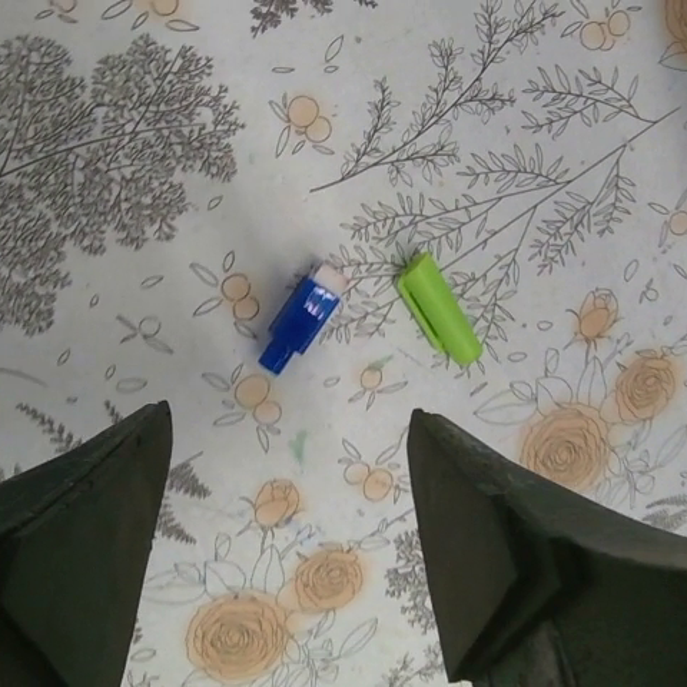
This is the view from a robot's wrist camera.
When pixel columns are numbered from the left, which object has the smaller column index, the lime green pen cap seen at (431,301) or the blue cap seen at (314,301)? the blue cap
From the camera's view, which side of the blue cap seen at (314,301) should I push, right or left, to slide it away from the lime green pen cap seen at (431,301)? right
